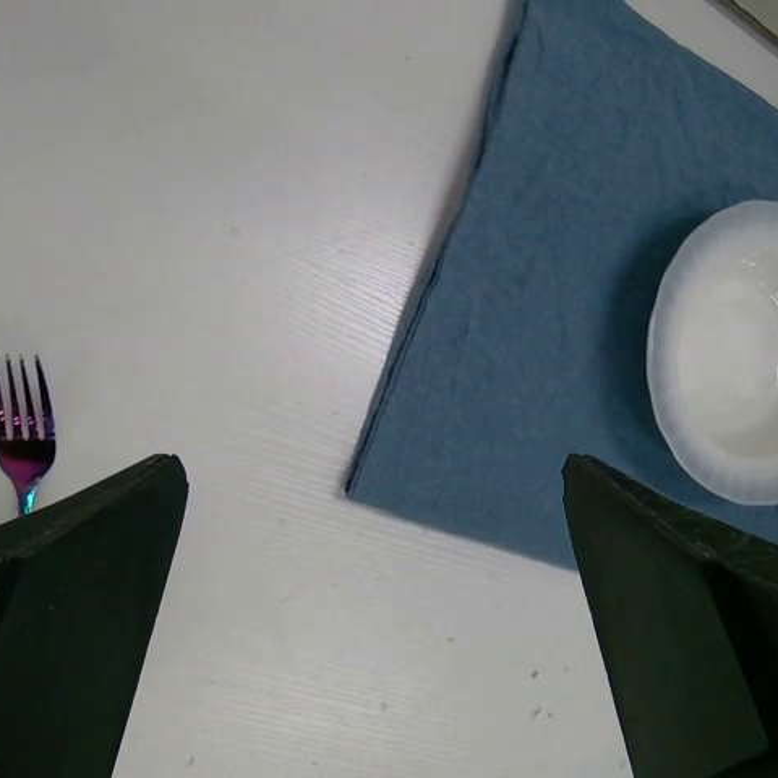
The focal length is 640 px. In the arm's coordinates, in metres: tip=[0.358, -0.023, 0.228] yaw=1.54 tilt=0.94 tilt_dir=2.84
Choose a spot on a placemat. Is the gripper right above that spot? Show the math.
Placemat: pixel (621, 138)
Where the gripper would land: (250, 429)
Offset right in the picture ≈ 0.242 m
Offset up in the picture ≈ 0.191 m
Picture right, in the arm's axes = (cos(yaw), sin(yaw)) = (cos(1.54), sin(1.54)) = (0.031, 1.000)
Picture up, in the arm's axes = (-sin(yaw), cos(yaw)) = (-1.000, 0.031)
Move = offset right · picture right + offset up · picture up = 0.242 · (0.031, 1.000) + 0.191 · (-1.000, 0.031) = (-0.183, 0.248) m
Target = tip + move = (0.358, -0.023) + (-0.183, 0.248) = (0.175, 0.225) m
Distance to move = √((-0.183)² + 0.248²) = 0.308 m
Lined up (within 0.02 m)? 0.308 ≥ 0.02, so no
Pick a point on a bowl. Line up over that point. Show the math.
Bowl: pixel (760, 323)
Where the gripper would land: (250, 429)
Offset right in the picture ≈ 0.366 m
Offset up in the picture ≈ 0.071 m
Picture right, in the arm's axes = (cos(yaw), sin(yaw)) = (cos(1.54), sin(1.54)) = (0.031, 1.000)
Picture up, in the arm's axes = (-sin(yaw), cos(yaw)) = (-1.000, 0.031)
Move = offset right · picture right + offset up · picture up = 0.366 · (0.031, 1.000) + 0.071 · (-1.000, 0.031) = (-0.060, 0.368) m
Target = tip + move = (0.358, -0.023) + (-0.060, 0.368) = (0.298, 0.345) m
Distance to move = √((-0.060)² + 0.368²) = 0.373 m
Already lined up (within 0.02 m)? 0.373 ≥ 0.02, so no
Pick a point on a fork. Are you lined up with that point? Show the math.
Fork: pixel (26, 446)
Where the gripper would land: (250, 429)
Offset right in the picture ≈ -0.110 m
Offset up in the picture ≈ -0.006 m
Picture right, in the arm's axes = (cos(yaw), sin(yaw)) = (cos(1.54), sin(1.54)) = (0.031, 1.000)
Picture up, in the arm's axes = (-sin(yaw), cos(yaw)) = (-1.000, 0.031)
Move = offset right · picture right + offset up · picture up = -0.110 · (0.031, 1.000) + (-0.006) · (-1.000, 0.031) = (0.003, -0.110) m
Target = tip + move = (0.358, -0.023) + (0.003, -0.110) = (0.361, -0.133) m
Distance to move = √(0.003² + (-0.110)²) = 0.110 m
Lined up (within 0.02 m)? 0.110 ≥ 0.02, so no
